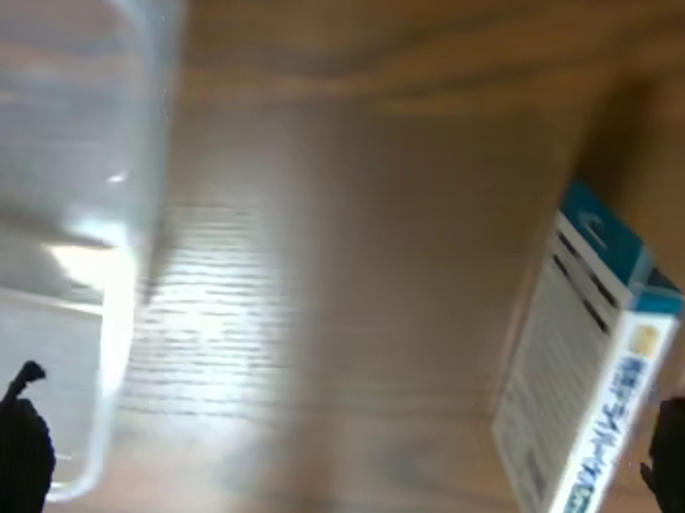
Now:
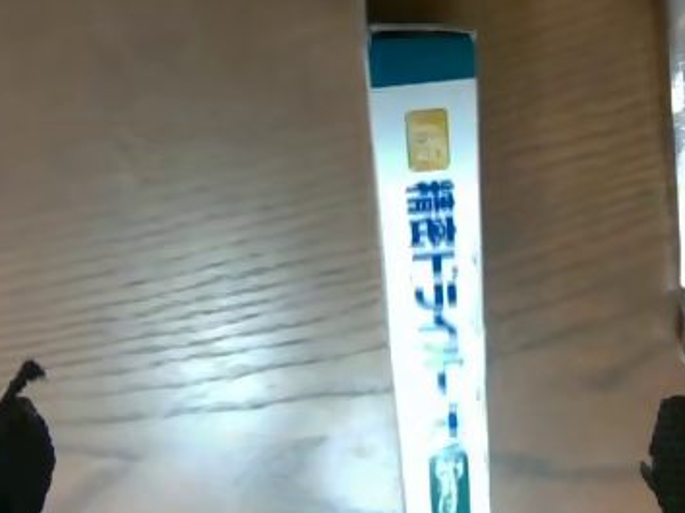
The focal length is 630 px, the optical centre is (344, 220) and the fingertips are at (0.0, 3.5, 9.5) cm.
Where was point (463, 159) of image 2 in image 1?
[656, 353]
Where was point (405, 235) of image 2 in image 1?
[611, 379]
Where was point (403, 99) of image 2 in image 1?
[639, 318]
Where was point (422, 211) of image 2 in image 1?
[623, 369]
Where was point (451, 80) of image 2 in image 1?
[663, 313]
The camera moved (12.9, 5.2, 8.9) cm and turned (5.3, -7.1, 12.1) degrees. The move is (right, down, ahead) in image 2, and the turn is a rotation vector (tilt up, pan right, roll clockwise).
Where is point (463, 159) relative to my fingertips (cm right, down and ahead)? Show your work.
Match in image 1: (656, 353)
Lens distortion: small
Corrected for the turn = (656, 353) rotated by (-5.3, 7.1, -12.1) degrees = (798, 343)
Parallax in x = 798 - 463 = 335 px
Pixels from centre = 798 - 344 = 454 px
Depth = (focal length × move right - pixels from centre × move ahead) / parallax = (630 × 12.9 - 454 × 8.9) / 335 = (8127 - 4040.6) / 335 = 4086.4 / 335 = 12.2 cm
Right of the camera = (x - centre x) × depth / focal length = (463 - 344) × 12.2 / 630 = 2.3 cm
Down from the camera = (y - centre y) × depth / focal length = (159 - 220) × 12.2 / 630 = -1.2 cm
From the fingertips = (right, down, depth) - fingertips = (2.3, -1.2, 12.2) - (0.0, 3.5, 9.5) = (2.3, -4.7, 2.7) cm
Between the fingers? no
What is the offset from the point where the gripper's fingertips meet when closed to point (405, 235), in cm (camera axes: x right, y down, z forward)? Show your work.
Match in image 1: (611, 379)
Lens distortion: small
Corrected for the turn = (611, 379) rotated by (-5.3, 7.1, -12.1) degrees = (754, 381)
Parallax in x = 754 - 405 = 349 px
Pixels from centre = 754 - 344 = 410 px
Depth = (focal length × move right - pixels from centre × move ahead) / parallax = (630 × 12.9 - 410 × 8.9) / 349 = (8127 - 3649) / 349 = 4478 / 349 = 12.8 cm
Right of the camera = (x - centre x) × depth / focal length = (405 - 344) × 12.8 / 630 = 1.2 cm
Down from the camera = (y - centre y) × depth / focal length = (235 - 220) × 12.8 / 630 = 0.3 cm
From the fingertips = (right, down, depth) - fingertips = (1.2, 0.3, 12.8) - (0.0, 3.5, 9.5) = (1.2, -3.2, 3.3) cm
Between the fingers? no
